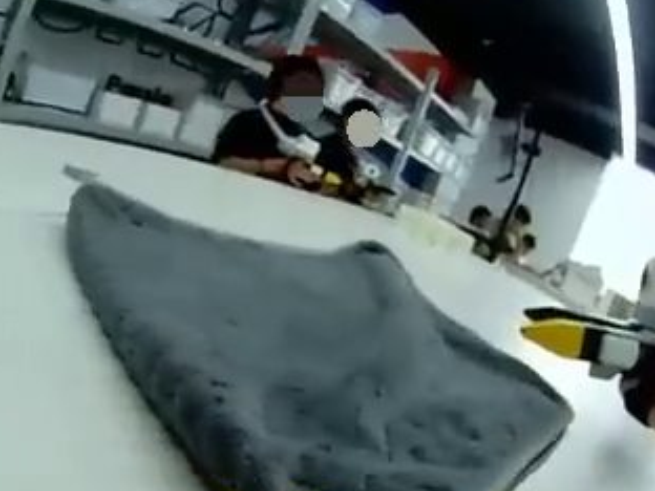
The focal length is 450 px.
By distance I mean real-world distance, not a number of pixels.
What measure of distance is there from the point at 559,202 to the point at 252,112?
5.096m

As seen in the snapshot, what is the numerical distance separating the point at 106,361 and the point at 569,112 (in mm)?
5769

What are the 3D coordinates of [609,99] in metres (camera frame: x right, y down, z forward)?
(3.039, -1.636, 3.893)

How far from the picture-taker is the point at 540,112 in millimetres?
5121

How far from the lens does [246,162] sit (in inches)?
60.25

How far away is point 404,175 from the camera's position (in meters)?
4.758

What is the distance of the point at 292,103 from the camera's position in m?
1.734

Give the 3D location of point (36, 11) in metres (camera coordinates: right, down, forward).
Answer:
(-1.485, -1.353, 1.804)

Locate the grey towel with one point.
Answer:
(305,357)

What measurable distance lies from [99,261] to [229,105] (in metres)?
2.890

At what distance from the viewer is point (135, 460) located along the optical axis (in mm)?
127

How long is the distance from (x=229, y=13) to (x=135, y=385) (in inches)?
122.89

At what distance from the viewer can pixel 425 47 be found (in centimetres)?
450.3

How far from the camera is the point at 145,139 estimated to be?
7.315 ft

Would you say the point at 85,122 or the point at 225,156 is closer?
the point at 225,156

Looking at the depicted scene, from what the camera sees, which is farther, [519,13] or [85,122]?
[519,13]

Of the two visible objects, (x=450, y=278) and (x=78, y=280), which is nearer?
(x=78, y=280)

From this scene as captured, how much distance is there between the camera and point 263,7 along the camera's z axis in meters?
2.893
